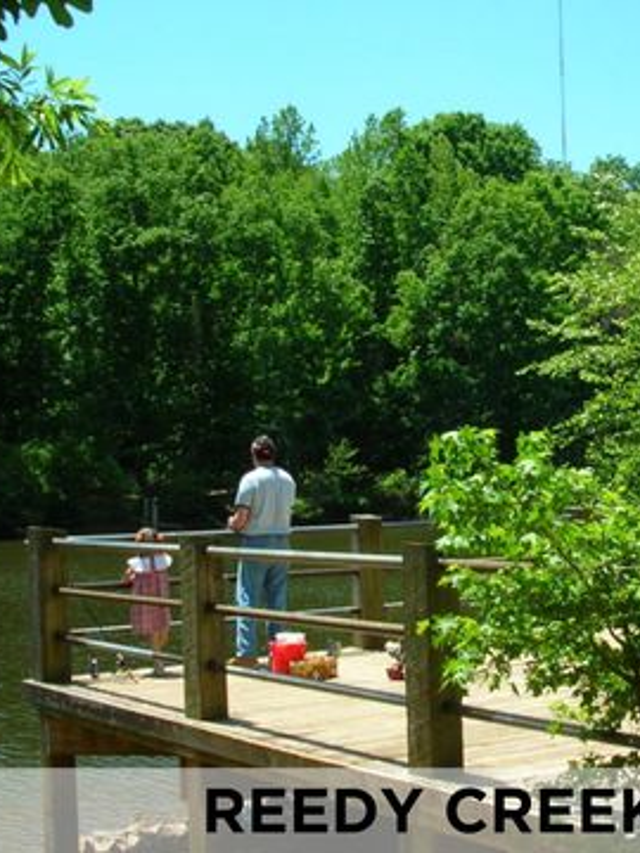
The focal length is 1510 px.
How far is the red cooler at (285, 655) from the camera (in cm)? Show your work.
Endpoints: (287, 630), (287, 674)
Physical size ≈ 27.4 cm
Apparent size = 674 − 630 = 44 px
Depth = focal length × physical size / apparent size = 1510 × 27.4 / 44 = 940.3 cm
